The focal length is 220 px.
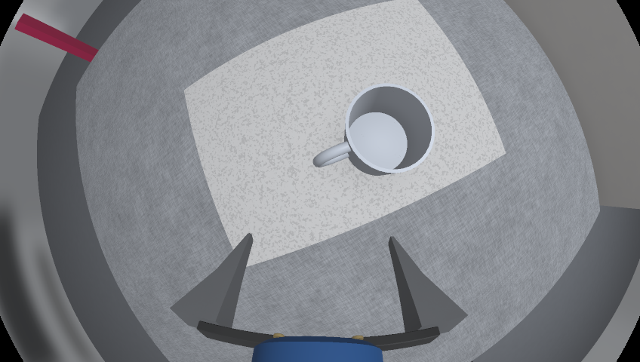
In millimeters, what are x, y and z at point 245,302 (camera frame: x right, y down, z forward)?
(-107, 176, 265)

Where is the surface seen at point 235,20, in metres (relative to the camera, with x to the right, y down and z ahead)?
(-0.139, -0.266, 0.270)

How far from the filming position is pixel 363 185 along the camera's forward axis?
9.84 inches

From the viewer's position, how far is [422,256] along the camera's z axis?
24.2 cm

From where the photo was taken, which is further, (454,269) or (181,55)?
(181,55)

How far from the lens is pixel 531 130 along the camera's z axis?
8.74 inches

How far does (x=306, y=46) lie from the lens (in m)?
0.257

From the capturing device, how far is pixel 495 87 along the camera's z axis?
230mm

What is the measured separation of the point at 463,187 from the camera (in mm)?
237

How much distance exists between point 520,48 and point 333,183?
0.434m

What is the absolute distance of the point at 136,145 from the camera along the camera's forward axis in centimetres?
28.8

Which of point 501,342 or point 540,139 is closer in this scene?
point 540,139

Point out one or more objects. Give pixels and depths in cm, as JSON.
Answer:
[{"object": "mug", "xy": [383, 132], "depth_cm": 24.4}]

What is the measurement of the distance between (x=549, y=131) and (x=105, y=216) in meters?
0.889

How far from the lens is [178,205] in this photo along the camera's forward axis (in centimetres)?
27.6

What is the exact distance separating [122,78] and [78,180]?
2.074 meters

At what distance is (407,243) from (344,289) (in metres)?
0.098

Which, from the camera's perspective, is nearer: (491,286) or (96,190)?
(491,286)
